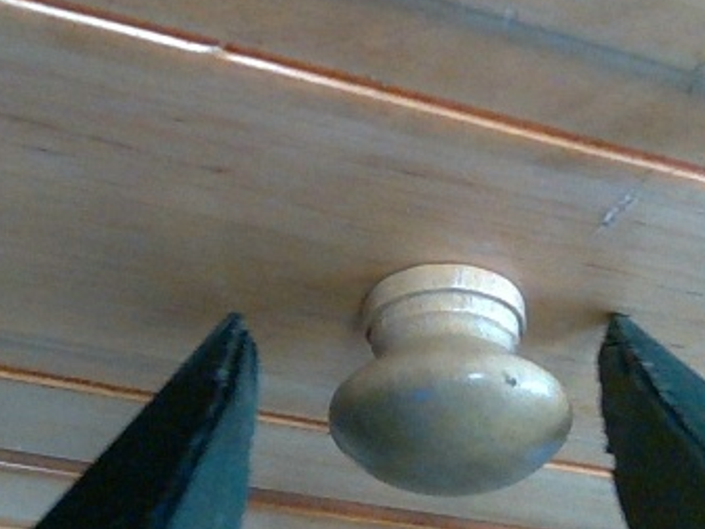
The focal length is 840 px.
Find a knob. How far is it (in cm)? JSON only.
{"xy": [450, 414], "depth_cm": 8.2}
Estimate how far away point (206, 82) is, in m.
0.072
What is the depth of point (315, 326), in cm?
10.2
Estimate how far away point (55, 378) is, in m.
0.116
